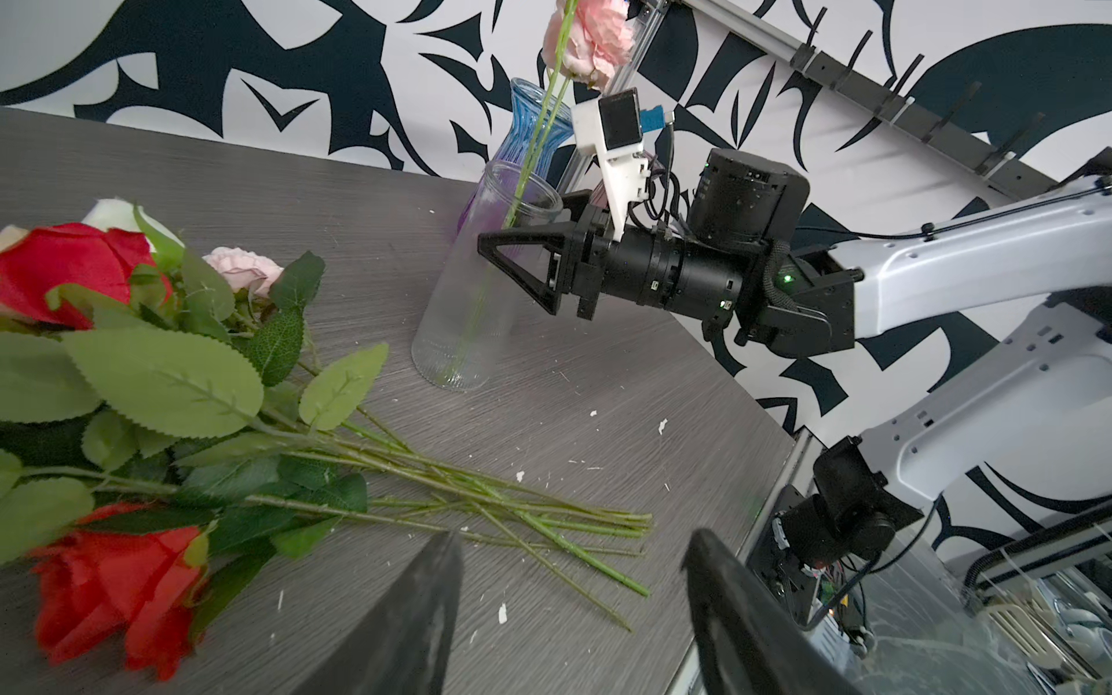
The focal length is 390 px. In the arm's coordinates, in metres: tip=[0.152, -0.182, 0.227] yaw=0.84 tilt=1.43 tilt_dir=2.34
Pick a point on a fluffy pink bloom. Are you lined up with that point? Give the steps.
Fluffy pink bloom: at (600, 39)
Spot straight below the gripper: below the image
Gap right in the image ≈ -0.019 m
Gap up in the image ≈ 0.327 m
Image right, in the arm's axes = (cos(yaw), sin(yaw)) = (cos(0.84), sin(0.84)) = (0.667, 0.745)
Image up, in the arm's axes = (-sin(yaw), cos(yaw)) = (-0.745, 0.667)
Move = gap right · image right + gap up · image up = -0.019 · (0.667, 0.745) + 0.327 · (-0.745, 0.667) = (-0.256, 0.204) m
New position = tip + move = (0.152, -0.182) + (-0.256, 0.204) = (-0.104, 0.022) m
Length of the move = √((-0.256)² + 0.204²) = 0.327 m
Lined up (within 0.02 m)? 0.327 ≥ 0.02, so no
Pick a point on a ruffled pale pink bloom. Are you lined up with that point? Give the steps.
Ruffled pale pink bloom: at (245, 269)
Spot straight below the gripper: below the image
Gap right in the image ≈ -0.202 m
Gap up in the image ≈ 0.227 m
Image right, in the arm's axes = (cos(yaw), sin(yaw)) = (cos(0.84), sin(0.84)) = (0.667, 0.745)
Image up, in the arm's axes = (-sin(yaw), cos(yaw)) = (-0.745, 0.667)
Move = gap right · image right + gap up · image up = -0.202 · (0.667, 0.745) + 0.227 · (-0.745, 0.667) = (-0.304, 0.001) m
New position = tip + move = (0.152, -0.182) + (-0.304, 0.001) = (-0.152, -0.181) m
Length of the move = √((-0.304)² + 0.001²) = 0.304 m
Lined up (within 0.02 m)? 0.304 ≥ 0.02, so no
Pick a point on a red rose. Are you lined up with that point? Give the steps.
Red rose: at (113, 580)
Spot straight below the gripper: below the image
Gap right in the image ≈ -0.135 m
Gap up in the image ≈ 0.032 m
Image right, in the arm's axes = (cos(yaw), sin(yaw)) = (cos(0.84), sin(0.84)) = (0.667, 0.745)
Image up, in the arm's axes = (-sin(yaw), cos(yaw)) = (-0.745, 0.667)
Move = gap right · image right + gap up · image up = -0.135 · (0.667, 0.745) + 0.032 · (-0.745, 0.667) = (-0.114, -0.079) m
New position = tip + move = (0.152, -0.182) + (-0.114, -0.079) = (0.038, -0.261) m
Length of the move = √((-0.114)² + (-0.079)²) = 0.139 m
Lined up (within 0.02 m)? 0.139 ≥ 0.02, so no
